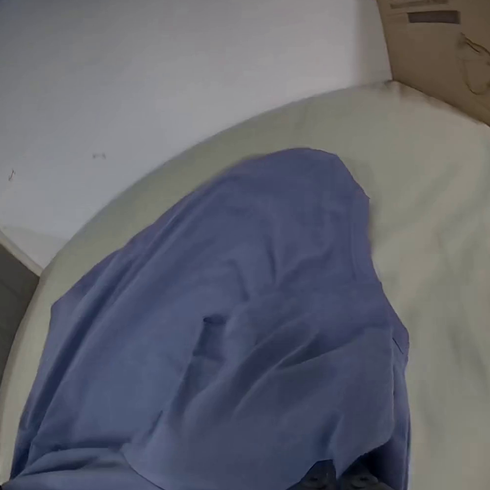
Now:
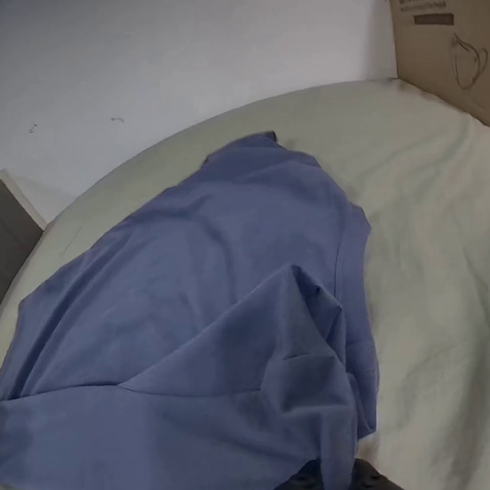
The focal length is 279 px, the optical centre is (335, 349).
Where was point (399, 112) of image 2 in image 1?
[414, 128]
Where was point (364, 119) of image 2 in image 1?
[379, 140]
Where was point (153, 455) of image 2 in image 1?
out of view
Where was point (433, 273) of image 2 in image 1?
out of view
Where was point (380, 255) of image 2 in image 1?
[442, 350]
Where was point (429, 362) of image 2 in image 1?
out of view
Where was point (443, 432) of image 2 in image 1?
out of view
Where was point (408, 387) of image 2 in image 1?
out of view
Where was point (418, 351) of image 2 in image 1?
out of view
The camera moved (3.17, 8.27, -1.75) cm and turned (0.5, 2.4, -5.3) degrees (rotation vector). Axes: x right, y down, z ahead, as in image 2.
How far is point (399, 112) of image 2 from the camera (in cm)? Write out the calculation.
Same point in image 1: (414, 128)
Lens distortion: too large to triangulate
Depth ≈ 37.7 cm
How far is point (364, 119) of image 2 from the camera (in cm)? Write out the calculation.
Same point in image 1: (379, 140)
Lens distortion: too large to triangulate
Depth ≈ 36.9 cm
